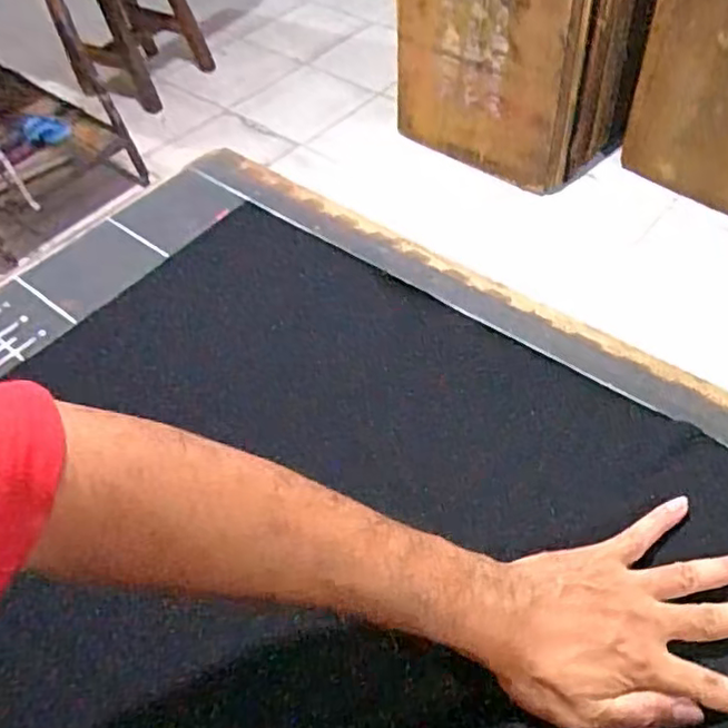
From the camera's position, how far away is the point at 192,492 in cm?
33.2

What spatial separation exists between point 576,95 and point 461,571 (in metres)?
1.923

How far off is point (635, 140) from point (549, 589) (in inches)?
86.27

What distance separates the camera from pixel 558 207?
7.132 ft

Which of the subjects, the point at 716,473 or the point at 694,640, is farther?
the point at 716,473

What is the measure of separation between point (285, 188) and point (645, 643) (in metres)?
0.553

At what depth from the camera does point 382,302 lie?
60.7 centimetres

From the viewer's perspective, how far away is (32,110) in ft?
8.014

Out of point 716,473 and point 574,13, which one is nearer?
point 716,473

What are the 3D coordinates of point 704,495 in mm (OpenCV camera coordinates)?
(234, 91, 445)

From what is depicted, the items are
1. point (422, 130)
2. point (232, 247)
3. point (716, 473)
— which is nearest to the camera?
point (716, 473)

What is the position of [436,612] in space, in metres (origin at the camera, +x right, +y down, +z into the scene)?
(0.040, 0.131, 0.363)

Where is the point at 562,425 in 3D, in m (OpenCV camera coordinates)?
(0.153, 0.047, 0.508)

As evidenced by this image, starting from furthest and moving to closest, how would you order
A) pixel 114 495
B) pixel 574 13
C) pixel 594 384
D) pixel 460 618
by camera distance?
pixel 574 13 > pixel 594 384 > pixel 460 618 > pixel 114 495

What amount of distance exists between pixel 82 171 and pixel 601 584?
220.5 cm

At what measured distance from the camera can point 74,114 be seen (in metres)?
2.415

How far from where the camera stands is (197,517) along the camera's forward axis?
0.332 m

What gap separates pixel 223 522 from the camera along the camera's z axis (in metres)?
0.334

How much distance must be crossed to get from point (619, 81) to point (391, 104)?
0.915m

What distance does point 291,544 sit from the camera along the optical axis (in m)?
0.342

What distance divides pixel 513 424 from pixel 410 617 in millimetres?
201

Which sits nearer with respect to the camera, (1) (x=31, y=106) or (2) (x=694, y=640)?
(2) (x=694, y=640)

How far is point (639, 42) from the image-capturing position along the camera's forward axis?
6.523 ft
